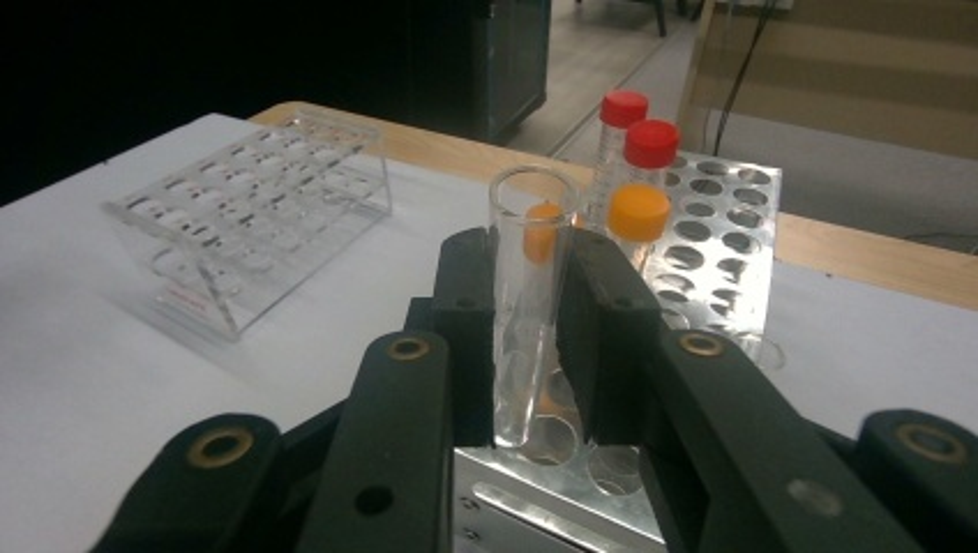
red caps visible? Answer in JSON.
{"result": true}
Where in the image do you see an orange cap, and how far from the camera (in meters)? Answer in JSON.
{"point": [637, 210], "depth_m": 0.17}
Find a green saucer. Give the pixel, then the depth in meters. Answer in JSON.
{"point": null, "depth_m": null}
